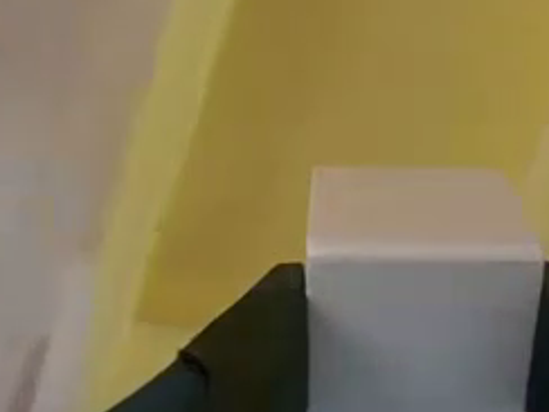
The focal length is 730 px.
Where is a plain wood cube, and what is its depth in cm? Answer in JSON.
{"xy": [424, 248], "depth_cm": 9.4}
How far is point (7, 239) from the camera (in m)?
0.168
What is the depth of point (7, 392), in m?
0.181
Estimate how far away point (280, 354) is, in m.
0.077
